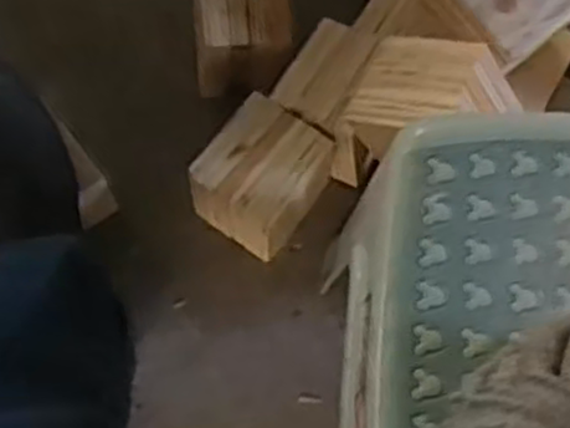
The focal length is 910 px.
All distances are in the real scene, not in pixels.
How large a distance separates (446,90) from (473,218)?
216mm

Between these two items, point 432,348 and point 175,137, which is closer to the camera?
point 432,348

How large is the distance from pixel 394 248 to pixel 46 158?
1.167ft

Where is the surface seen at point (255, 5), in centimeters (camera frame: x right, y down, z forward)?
(-2.6, -18.2, 80.6)

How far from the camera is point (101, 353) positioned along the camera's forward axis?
0.61 meters

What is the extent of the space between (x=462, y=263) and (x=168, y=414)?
0.39m

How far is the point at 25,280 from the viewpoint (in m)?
0.55

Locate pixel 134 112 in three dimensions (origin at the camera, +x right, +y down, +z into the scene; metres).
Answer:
(-0.141, -0.095, 0.873)

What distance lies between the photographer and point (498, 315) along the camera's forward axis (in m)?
0.48

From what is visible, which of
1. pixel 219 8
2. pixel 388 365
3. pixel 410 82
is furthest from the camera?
pixel 219 8

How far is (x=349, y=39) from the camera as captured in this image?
2.602 feet

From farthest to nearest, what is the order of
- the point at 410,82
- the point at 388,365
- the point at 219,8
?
the point at 219,8, the point at 410,82, the point at 388,365

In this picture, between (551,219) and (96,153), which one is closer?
(551,219)

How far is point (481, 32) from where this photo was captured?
2.340ft

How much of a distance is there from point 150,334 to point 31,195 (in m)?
0.17

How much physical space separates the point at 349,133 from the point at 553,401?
1.330ft

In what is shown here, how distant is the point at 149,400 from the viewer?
79.4 centimetres

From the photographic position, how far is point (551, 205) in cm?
50.1

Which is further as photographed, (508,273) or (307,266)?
(307,266)

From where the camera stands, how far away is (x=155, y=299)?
813 millimetres

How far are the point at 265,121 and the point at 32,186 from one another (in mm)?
195

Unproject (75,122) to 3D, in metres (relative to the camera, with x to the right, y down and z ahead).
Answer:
(-0.194, -0.084, 0.861)

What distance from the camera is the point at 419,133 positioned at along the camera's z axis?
0.53m
